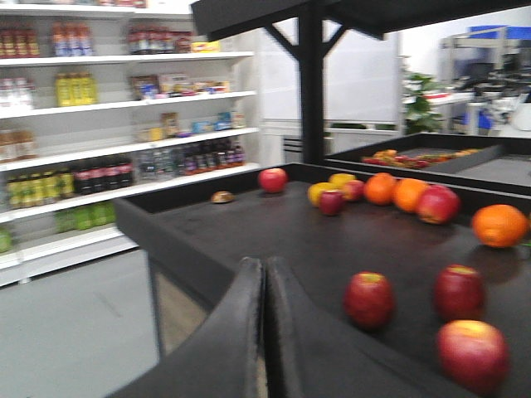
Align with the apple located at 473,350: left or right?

Right.

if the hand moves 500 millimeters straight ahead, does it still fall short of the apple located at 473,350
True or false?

False.

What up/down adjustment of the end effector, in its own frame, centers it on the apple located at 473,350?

260 millimeters down.

